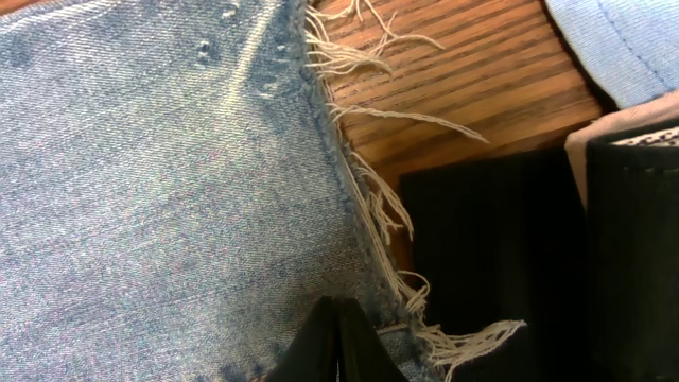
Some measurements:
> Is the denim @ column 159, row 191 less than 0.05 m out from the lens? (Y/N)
N.
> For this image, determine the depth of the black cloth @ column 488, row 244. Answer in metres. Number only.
0.091
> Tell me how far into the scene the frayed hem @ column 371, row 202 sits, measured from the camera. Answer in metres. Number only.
0.089
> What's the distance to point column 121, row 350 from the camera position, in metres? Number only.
0.106
